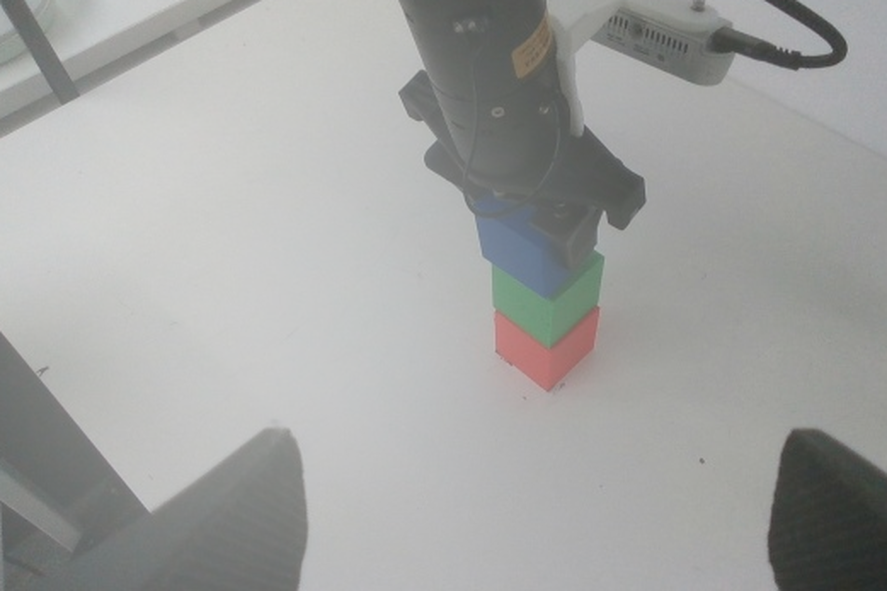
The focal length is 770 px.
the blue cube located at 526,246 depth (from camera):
40.3 centimetres
